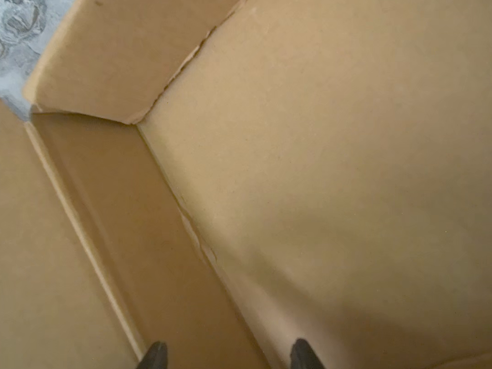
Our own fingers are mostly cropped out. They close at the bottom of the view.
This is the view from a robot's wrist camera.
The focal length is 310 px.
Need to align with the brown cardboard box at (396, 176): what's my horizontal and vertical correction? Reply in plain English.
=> Translate 68 mm right and 35 mm up.
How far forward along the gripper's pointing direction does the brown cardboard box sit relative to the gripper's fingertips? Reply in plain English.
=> Something like 47 mm.
